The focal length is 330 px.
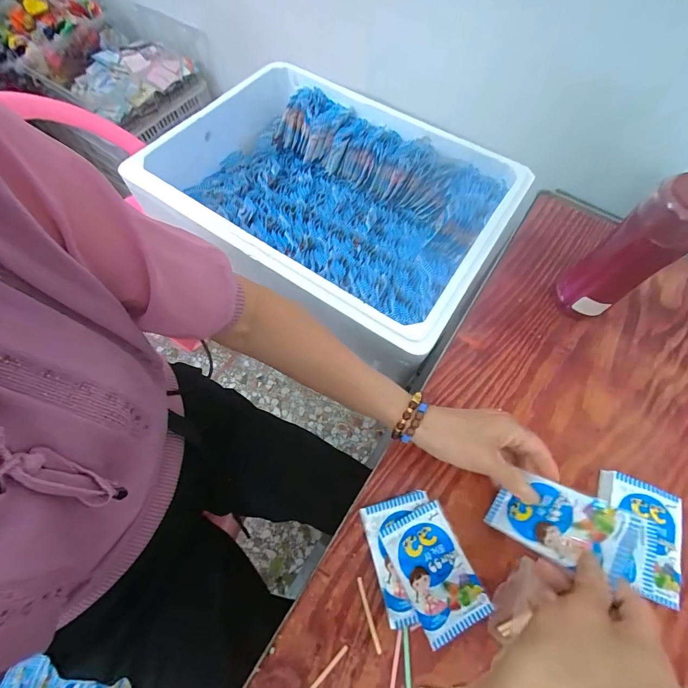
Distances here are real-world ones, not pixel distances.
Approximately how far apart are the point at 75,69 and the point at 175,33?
346 millimetres

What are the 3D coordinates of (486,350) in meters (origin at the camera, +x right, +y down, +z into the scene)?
(0.189, 0.009, 0.438)

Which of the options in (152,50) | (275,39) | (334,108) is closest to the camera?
(334,108)

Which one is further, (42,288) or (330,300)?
(330,300)

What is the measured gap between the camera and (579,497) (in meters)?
0.300

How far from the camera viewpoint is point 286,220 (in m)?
0.648

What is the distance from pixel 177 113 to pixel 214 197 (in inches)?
28.97

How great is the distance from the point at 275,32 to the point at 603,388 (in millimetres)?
985

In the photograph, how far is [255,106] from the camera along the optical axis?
0.680 m

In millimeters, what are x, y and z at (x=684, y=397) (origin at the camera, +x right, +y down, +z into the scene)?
(429, 68, 418)

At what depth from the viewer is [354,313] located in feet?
1.444

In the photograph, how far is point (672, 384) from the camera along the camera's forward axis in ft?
1.391

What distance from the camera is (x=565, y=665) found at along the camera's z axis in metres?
0.198

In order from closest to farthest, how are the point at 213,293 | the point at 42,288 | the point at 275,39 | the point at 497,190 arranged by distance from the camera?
the point at 42,288 → the point at 213,293 → the point at 497,190 → the point at 275,39

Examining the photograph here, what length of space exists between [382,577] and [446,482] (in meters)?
0.115

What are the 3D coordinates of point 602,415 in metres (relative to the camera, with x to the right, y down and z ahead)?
(0.315, 0.088, 0.406)

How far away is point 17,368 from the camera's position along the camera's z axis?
0.605 ft

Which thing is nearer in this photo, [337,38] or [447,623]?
[447,623]

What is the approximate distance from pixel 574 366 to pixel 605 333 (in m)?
0.071

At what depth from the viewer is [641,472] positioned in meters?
0.378

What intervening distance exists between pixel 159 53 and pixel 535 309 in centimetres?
142.5

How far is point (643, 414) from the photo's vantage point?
1.331ft

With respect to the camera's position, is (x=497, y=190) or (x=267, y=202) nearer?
(x=497, y=190)
